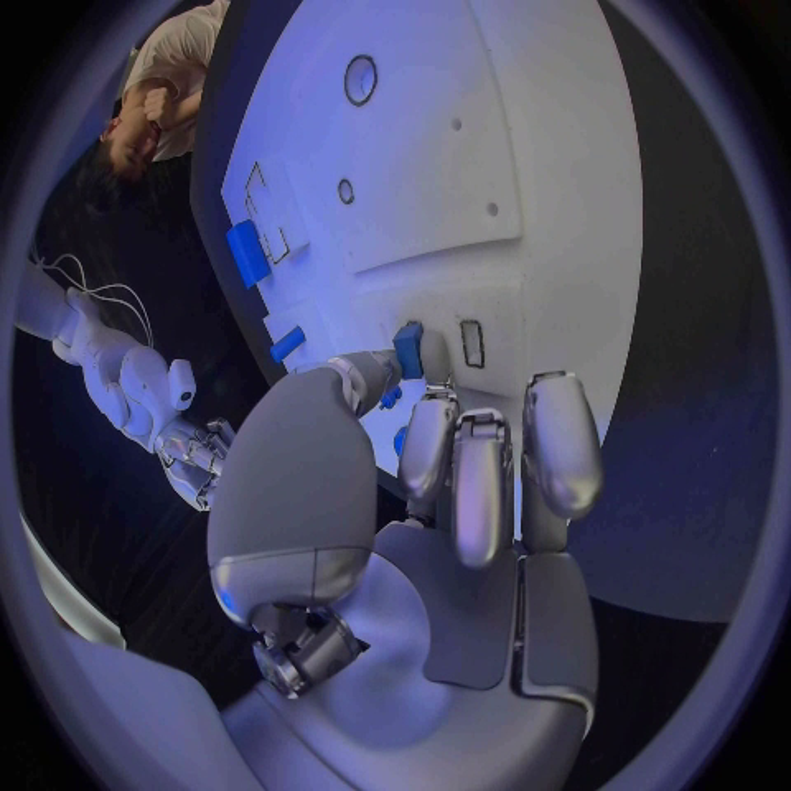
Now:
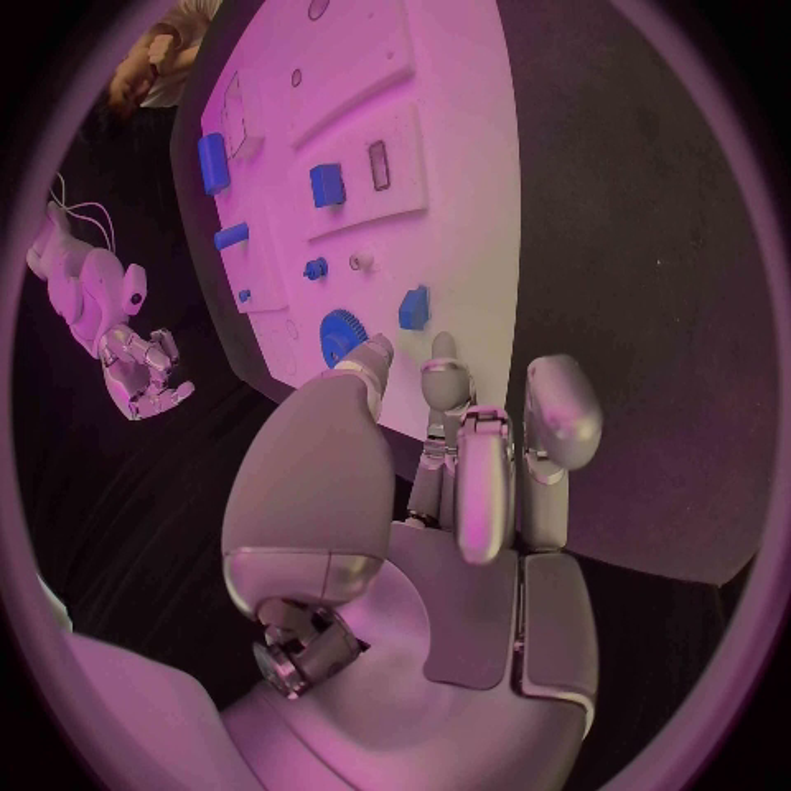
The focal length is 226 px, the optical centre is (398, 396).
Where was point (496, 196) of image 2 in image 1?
[591, 400]
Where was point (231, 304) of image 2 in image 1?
[282, 367]
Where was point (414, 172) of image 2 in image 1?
[513, 364]
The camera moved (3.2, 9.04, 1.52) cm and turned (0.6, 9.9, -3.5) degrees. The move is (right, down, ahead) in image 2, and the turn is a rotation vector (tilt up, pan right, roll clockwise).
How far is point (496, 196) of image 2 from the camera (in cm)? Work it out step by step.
Same point in image 1: (591, 400)
Lens distortion: too large to triangulate
Estimated depth ≈ 9.2 cm
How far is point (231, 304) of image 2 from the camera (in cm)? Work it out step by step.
Same point in image 1: (282, 367)
Lens distortion: too large to triangulate
Estimated depth ≈ 37.3 cm
